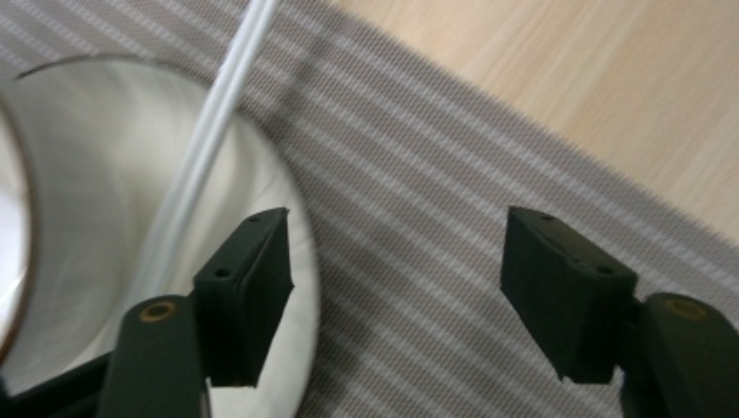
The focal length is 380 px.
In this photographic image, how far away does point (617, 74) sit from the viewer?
14.5 centimetres

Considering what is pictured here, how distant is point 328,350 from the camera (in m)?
0.15

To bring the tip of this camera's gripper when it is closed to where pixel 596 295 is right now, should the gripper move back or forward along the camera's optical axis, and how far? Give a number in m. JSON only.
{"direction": "back", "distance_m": 0.045}

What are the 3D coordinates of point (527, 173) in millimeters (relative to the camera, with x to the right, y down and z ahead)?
(63, -14, 147)

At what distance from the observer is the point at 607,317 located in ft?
0.22

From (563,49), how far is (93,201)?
17.4 centimetres

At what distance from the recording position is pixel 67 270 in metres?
0.10

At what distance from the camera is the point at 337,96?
0.16 metres

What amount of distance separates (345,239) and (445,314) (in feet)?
0.16

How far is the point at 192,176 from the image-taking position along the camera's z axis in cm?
15.8

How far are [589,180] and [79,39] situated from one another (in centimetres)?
23.8

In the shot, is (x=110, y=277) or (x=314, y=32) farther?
(x=314, y=32)

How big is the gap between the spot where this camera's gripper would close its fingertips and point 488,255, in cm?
5.2

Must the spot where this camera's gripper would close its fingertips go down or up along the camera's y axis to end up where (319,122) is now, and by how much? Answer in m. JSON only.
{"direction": "up", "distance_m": 0.043}

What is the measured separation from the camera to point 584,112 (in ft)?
0.48

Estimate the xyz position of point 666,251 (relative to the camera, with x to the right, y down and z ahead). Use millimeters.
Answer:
(111, 16, 139)

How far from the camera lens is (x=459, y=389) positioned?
0.479ft

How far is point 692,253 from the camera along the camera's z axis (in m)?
0.14

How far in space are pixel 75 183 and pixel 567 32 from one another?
178 mm

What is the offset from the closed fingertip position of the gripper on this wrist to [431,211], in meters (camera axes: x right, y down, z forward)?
(0.015, -0.005, 0.039)

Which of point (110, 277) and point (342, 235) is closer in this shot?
point (110, 277)

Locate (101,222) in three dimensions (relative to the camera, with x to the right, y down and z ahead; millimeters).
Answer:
(-81, 4, 113)

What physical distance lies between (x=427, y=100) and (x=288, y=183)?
0.07m

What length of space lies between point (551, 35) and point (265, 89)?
4.73 inches

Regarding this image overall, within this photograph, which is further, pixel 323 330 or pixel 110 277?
pixel 323 330
